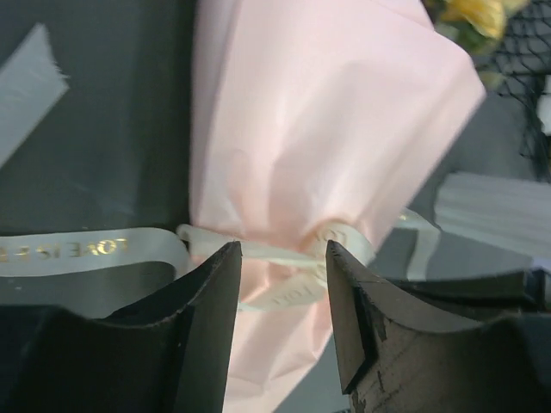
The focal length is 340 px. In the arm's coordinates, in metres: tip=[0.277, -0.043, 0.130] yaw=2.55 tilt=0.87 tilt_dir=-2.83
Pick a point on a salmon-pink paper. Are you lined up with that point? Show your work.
Salmon-pink paper: at (331, 103)
Spot straight below the gripper: (211, 216)
Offset right in the picture: about 0.068 m
Offset up in the picture: about 0.067 m
Picture right, in the arm's axes = (cos(yaw), sin(yaw)) = (cos(2.55), sin(2.55)) = (-0.830, 0.558)
Picture up, in the arm's axes = (-sin(yaw), cos(yaw)) = (-0.558, -0.830)
Move = offset right * picture right + offset up * picture up = 0.068 * (-0.830, 0.558) + 0.067 * (-0.558, -0.830) = (-0.094, -0.018) m
Goal = tip + move = (0.277, -0.043) + (-0.094, -0.018) = (0.183, -0.061) m
Distance to move = sqrt((-0.094)^2 + (-0.018)^2) = 0.096 m
Lined up (within 0.02 m)? 0.096 >= 0.02, so no
